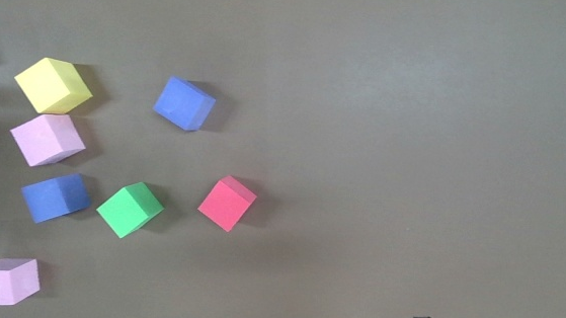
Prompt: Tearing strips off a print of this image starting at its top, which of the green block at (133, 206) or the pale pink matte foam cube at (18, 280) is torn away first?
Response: The green block

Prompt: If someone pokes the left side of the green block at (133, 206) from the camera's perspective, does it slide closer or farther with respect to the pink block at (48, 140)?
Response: Farther

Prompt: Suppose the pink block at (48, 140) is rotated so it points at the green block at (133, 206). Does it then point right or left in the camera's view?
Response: Right

